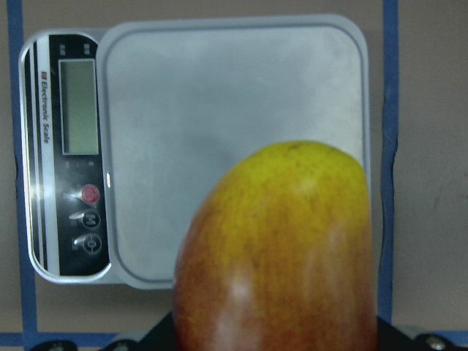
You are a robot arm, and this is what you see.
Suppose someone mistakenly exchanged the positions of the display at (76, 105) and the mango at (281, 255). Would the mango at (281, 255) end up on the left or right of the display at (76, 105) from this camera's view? Left.
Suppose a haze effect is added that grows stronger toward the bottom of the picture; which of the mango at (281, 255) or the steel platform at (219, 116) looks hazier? The mango.
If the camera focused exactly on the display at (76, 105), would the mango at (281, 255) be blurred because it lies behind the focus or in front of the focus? In front of the focus.
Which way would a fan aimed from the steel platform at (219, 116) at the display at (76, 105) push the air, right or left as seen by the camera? Left.
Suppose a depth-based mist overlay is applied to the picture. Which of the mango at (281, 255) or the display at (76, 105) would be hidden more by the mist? The display.
